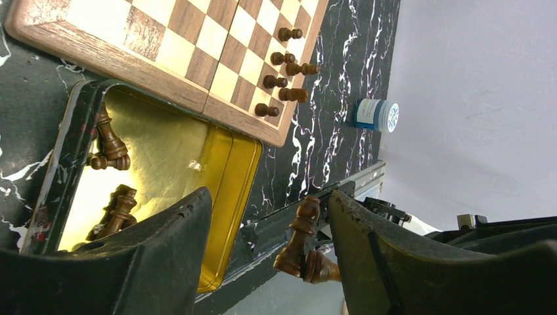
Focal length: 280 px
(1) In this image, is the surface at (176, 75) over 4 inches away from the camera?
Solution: yes
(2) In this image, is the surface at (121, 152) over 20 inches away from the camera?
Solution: no
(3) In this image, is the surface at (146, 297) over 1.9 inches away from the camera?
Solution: yes
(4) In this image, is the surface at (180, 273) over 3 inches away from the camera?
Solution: yes
